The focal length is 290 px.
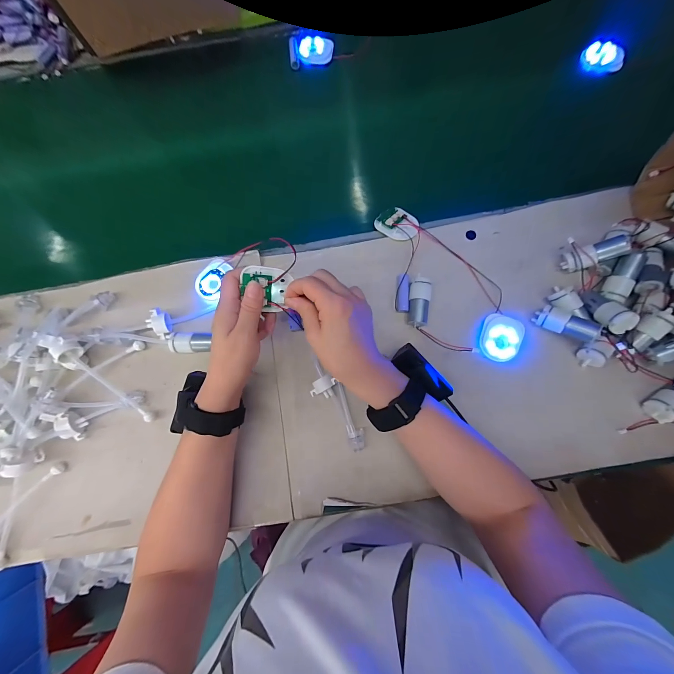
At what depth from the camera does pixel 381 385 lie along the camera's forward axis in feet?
0.881

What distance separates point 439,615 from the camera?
18.3 centimetres

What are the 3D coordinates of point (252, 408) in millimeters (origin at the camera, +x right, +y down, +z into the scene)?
(-108, 91, 368)

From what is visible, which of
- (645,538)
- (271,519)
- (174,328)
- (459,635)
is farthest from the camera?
(645,538)

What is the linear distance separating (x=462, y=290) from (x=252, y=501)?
0.370 metres

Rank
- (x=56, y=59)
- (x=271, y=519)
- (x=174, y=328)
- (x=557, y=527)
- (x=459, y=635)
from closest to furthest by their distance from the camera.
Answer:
(x=459, y=635), (x=557, y=527), (x=271, y=519), (x=174, y=328), (x=56, y=59)

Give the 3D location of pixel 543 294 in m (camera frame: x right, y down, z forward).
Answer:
(0.264, -0.054, 0.368)

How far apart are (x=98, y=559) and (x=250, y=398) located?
488 millimetres

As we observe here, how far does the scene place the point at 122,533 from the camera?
34.0 centimetres

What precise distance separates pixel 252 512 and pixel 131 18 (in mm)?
741

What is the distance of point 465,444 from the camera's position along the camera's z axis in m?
0.288

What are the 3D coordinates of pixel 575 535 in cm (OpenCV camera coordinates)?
(65.0, 54.1, 78.7)

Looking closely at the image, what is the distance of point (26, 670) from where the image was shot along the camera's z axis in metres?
0.529

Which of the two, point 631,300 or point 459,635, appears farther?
point 631,300

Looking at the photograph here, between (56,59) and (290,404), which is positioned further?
(56,59)

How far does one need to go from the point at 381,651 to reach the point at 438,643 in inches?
1.35

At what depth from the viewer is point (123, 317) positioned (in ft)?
1.366

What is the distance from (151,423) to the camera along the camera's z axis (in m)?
0.359

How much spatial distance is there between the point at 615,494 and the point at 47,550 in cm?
138.5

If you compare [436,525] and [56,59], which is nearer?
[436,525]

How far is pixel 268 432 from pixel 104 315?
29.0 centimetres

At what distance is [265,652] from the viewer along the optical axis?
177mm

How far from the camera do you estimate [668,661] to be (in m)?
0.160
